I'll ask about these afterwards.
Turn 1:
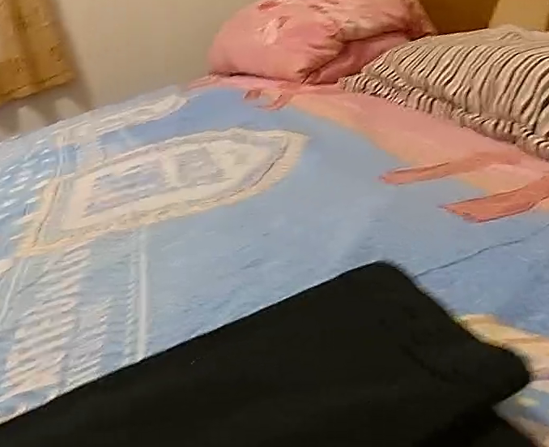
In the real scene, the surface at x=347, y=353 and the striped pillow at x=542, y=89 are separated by 45.1 centimeters, point to point.
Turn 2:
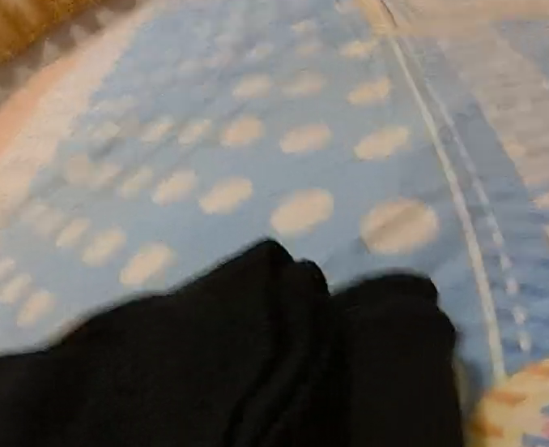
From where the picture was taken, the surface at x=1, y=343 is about 27.0 centimeters away.
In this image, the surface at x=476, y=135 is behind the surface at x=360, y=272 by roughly 3.7 centimeters.
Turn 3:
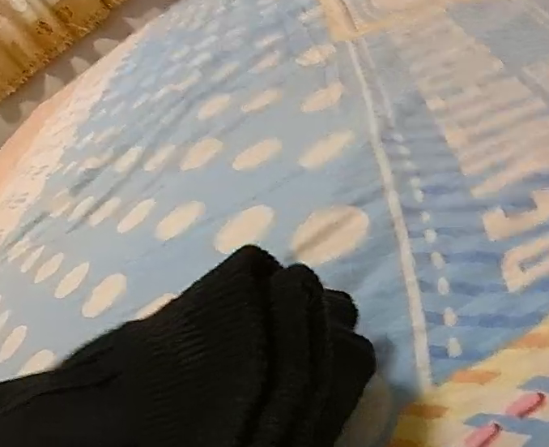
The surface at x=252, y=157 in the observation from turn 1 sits 58.6 centimeters from the camera.
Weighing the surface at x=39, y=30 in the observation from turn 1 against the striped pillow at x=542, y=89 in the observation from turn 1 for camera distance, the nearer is the striped pillow at x=542, y=89 in the observation from turn 1.
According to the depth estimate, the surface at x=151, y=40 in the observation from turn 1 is 222.4 centimeters from the camera.
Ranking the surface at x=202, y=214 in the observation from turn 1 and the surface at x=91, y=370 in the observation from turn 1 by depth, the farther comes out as the surface at x=202, y=214 in the observation from turn 1.
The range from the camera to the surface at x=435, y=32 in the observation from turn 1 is 115.9 centimeters.
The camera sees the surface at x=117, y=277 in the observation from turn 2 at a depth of 25.9 centimeters.
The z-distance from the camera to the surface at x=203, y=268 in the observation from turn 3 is 22.0 centimeters.
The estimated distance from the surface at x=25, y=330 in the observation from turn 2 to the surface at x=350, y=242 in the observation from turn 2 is 19.7 centimeters.
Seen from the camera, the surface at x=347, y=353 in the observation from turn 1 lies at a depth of 17.6 centimeters.
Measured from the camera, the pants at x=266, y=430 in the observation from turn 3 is 9.7 centimeters away.
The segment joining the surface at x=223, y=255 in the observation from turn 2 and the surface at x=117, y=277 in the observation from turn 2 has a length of 7.0 centimeters.
